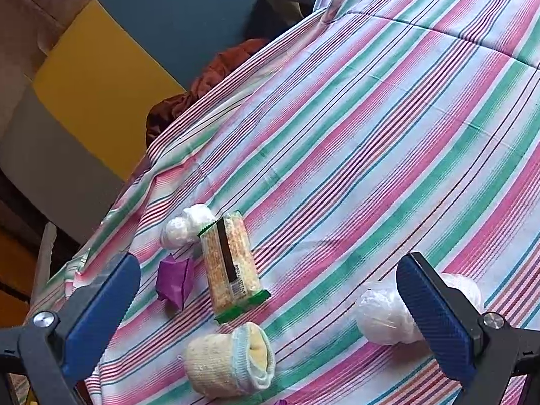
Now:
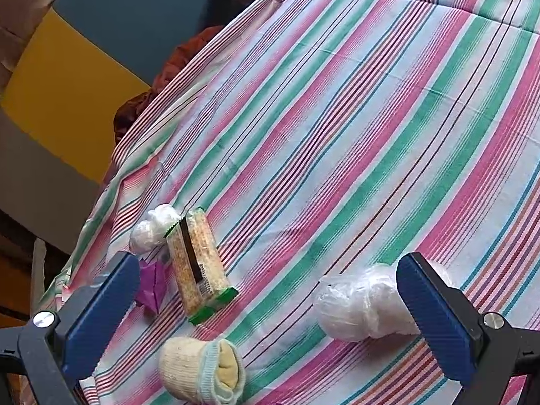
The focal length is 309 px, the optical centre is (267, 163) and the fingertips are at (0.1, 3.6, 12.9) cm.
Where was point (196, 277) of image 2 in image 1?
[230, 276]
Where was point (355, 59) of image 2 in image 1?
[402, 88]
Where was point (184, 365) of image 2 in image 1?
[216, 351]
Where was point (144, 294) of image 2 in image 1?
[171, 288]
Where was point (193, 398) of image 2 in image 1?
[226, 383]
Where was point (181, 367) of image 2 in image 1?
[213, 353]
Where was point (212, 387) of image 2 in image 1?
[248, 367]
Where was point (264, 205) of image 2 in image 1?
[305, 214]
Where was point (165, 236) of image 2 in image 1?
[198, 235]
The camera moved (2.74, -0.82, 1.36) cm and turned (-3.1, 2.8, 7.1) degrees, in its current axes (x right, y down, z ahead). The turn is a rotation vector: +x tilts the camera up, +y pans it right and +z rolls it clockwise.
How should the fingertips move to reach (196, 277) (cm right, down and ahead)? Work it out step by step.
Match in image 1: (230, 276)
Lens distortion: too large to triangulate
Depth by eye ~ 24.8 cm
Right of the camera ~ -6.0 cm
Down from the camera ~ 9.8 cm
From the fingertips = (right, down, depth) - fingertips = (-6.0, 9.8, 24.8) - (0.1, 3.6, 12.9) = (-6.1, 6.2, 11.9) cm
Would closing now pinch that exact spot? no
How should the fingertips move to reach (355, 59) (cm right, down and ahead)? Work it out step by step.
Match in image 1: (402, 88)
Lens distortion: too large to triangulate
Depth by eye ~ 26.8 cm
Right of the camera ~ 8.2 cm
Down from the camera ~ -9.7 cm
From the fingertips = (right, down, depth) - fingertips = (8.2, -9.7, 26.8) - (0.1, 3.6, 12.9) = (8.1, -13.3, 13.9) cm
Would closing now pinch that exact spot? no
